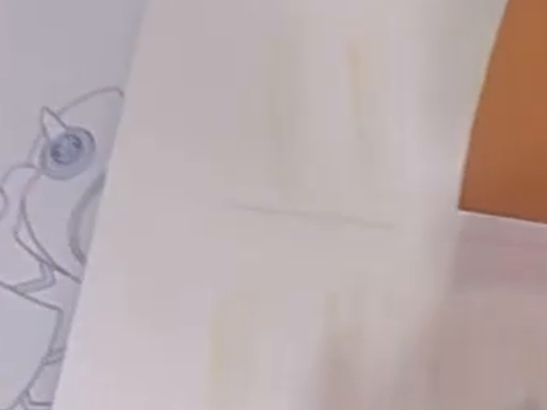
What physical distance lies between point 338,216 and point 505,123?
2.18 inches

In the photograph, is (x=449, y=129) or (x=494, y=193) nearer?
(x=494, y=193)

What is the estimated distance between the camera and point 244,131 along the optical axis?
11.60 inches

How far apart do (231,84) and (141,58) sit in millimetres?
30

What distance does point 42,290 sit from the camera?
29.4 centimetres

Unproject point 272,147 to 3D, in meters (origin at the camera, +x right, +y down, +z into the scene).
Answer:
(0.000, -0.017, 0.293)

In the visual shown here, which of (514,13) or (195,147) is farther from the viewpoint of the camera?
(195,147)

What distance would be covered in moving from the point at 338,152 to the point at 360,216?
2.0cm

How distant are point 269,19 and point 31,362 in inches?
4.82

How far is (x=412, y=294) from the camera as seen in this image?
28.0cm

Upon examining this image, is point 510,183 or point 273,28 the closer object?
point 510,183

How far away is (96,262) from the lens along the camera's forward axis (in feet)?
0.96

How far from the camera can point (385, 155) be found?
29.0 centimetres

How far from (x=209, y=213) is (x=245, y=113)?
0.03 m

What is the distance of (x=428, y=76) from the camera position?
296mm

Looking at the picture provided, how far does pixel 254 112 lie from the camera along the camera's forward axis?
29.7 cm

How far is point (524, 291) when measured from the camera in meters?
0.28

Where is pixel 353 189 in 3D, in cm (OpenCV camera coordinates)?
(2.3, -0.5, 28.7)

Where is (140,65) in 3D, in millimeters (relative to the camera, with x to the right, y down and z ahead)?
(-40, -43, 306)

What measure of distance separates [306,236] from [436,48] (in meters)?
0.07

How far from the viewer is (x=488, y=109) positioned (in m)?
0.26
